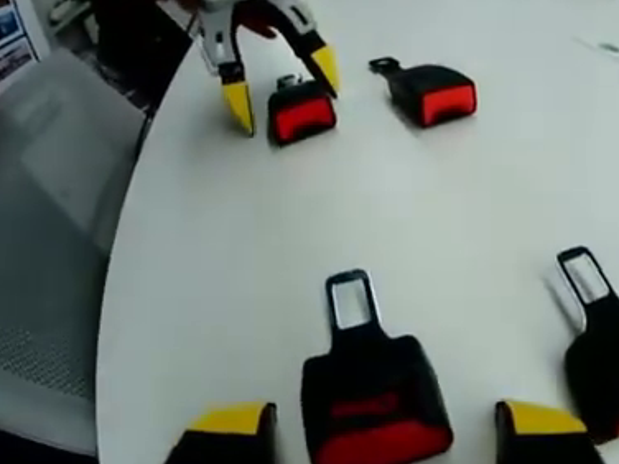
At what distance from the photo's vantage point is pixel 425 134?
0.754ft

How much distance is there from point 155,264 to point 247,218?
74 millimetres

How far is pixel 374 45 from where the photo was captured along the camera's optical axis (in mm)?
392

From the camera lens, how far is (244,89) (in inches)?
11.30

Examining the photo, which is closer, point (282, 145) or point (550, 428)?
point (550, 428)

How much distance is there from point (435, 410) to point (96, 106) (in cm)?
47.8

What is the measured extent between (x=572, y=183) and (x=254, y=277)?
19.5 centimetres

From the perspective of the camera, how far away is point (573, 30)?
33.2 centimetres

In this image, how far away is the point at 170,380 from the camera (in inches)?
6.27

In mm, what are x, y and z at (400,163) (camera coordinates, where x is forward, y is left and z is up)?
(215, -58, 45)

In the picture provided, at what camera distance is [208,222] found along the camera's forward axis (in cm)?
23.4

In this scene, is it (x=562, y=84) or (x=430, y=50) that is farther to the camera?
(x=430, y=50)

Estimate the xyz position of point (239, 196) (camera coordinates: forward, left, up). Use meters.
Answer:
(0.242, 0.050, 0.025)

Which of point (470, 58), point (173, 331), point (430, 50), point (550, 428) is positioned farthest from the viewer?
point (430, 50)

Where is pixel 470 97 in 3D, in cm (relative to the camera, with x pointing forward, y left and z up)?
(21.5, -11.0, 9.8)

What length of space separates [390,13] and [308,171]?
44.6 centimetres

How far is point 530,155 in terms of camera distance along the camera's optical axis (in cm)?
18.7

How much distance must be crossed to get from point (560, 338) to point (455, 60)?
0.305 m

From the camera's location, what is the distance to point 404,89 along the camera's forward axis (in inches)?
9.21

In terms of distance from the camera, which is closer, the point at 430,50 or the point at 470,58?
the point at 470,58

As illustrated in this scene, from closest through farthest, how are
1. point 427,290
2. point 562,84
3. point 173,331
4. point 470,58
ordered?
point 427,290, point 173,331, point 562,84, point 470,58

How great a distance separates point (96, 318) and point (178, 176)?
0.141m

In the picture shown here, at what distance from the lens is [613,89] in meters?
0.216
